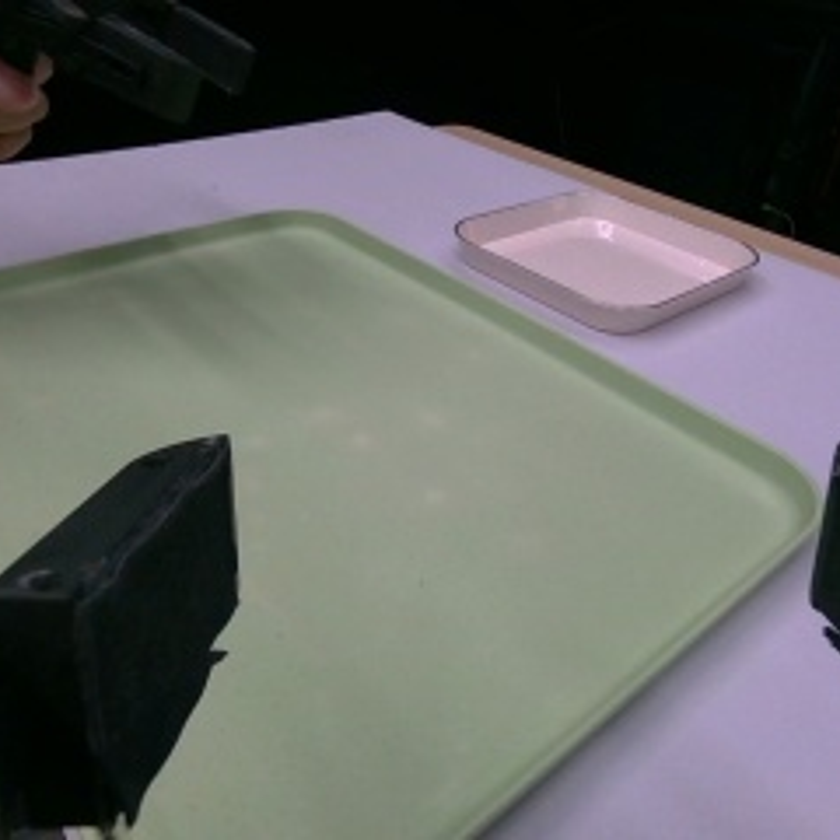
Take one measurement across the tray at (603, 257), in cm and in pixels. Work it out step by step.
Real span ~ 16.0 cm
Edge pixels: (478, 217), (712, 300)
Span in pixels = sqrt((712 - 478)**2 + (300 - 217)**2) = 248 px
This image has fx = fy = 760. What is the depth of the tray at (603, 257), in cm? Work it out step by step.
Depth = focal length * real span / span in pixels = 760 * 16.0 / 248 = 49.0 cm
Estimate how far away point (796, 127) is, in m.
1.822
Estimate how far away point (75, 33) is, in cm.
28.0
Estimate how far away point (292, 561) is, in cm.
25.9
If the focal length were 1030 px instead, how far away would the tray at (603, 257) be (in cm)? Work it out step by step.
Depth = focal length * real span / span in pixels = 1030 * 16.0 / 248 = 66.5 cm
